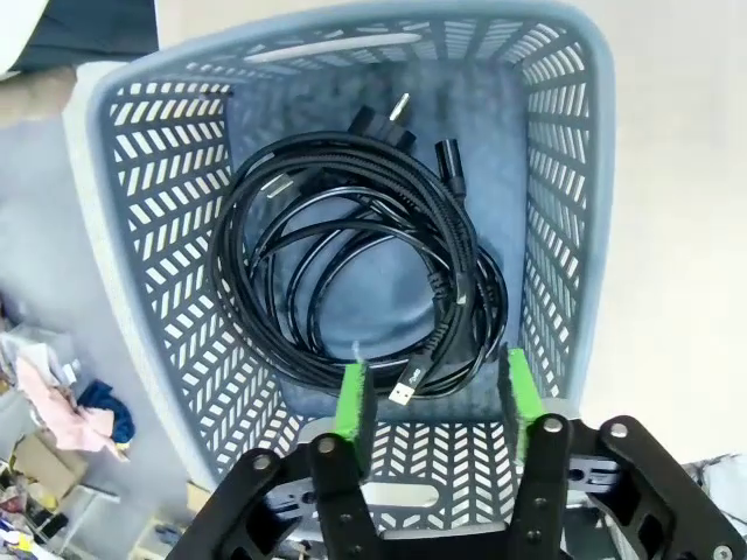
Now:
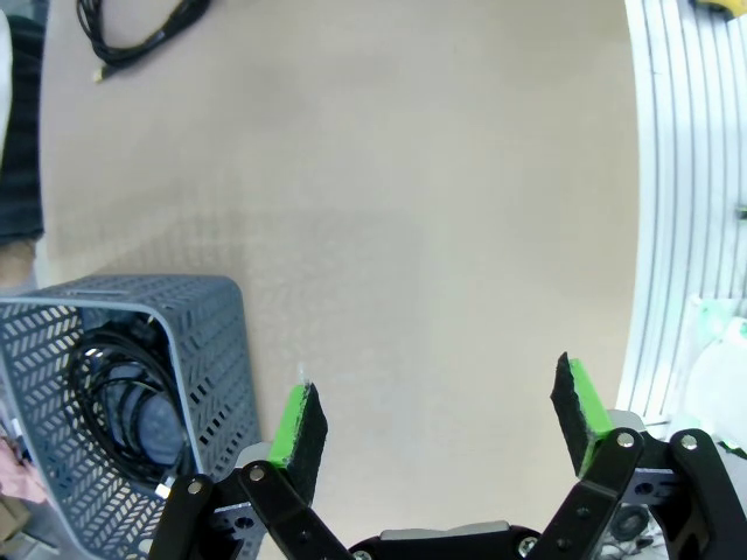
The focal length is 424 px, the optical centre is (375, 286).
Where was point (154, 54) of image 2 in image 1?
out of view
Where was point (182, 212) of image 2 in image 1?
out of view
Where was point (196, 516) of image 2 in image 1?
on the gripper
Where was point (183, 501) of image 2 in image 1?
on the gripper
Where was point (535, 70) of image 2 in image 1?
out of view
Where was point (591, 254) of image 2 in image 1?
out of view
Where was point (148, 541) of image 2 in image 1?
hidden
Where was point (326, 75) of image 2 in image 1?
out of view
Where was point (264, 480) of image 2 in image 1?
on the gripper
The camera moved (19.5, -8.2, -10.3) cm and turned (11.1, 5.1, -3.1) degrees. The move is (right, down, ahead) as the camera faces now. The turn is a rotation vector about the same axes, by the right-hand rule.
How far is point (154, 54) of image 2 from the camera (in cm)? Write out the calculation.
Match in image 1: out of view, so can't triangulate
Estimated depth ≈ 31.3 cm
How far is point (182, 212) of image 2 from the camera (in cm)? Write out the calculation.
Match in image 1: out of view, so can't triangulate
Estimated depth ≈ 34.7 cm
